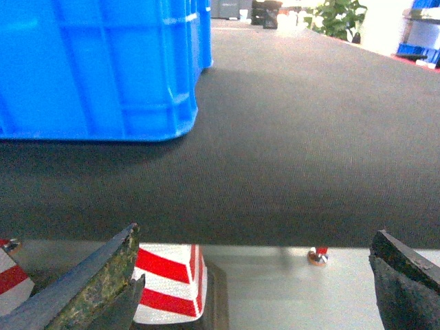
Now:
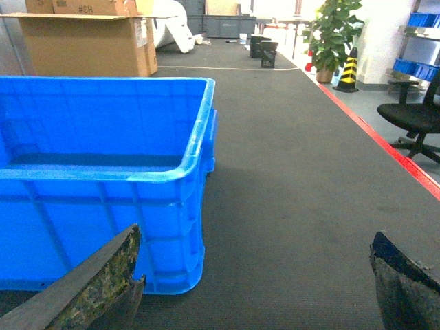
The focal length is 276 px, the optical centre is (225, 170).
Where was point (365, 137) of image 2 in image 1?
[403, 66]
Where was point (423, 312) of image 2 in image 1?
on the gripper
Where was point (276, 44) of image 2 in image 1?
[281, 0]
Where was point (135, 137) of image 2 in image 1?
hidden
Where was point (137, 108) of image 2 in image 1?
out of view
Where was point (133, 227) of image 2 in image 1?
on the gripper
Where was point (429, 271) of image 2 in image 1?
on the gripper
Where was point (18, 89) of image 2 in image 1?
out of view
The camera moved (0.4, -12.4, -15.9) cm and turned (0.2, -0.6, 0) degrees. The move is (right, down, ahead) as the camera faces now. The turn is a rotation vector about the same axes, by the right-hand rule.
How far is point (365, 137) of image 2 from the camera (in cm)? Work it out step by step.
In image 1: (403, 66)
Lens distortion: small
Without the rotation = (403, 66) rotated by (-0.2, 0.6, 0) degrees = (407, 66)
Disparity in y = 66 − 137 = -71 px
Pixels from centre = 66 − 170 = -104 px
Depth = (focal length × move down − pixels from centre × move ahead) ÷ disparity = (276 × (-12.4) − (-104) × (-15.9)) ÷ (-71) = (-3422.4 − 1653.6) ÷ (-71) = -5076 ÷ (-71) = 71.5 cm
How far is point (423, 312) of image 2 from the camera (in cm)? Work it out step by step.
In image 1: it moves with the camera, so can't triangulate
Depth ≈ 7.1 cm
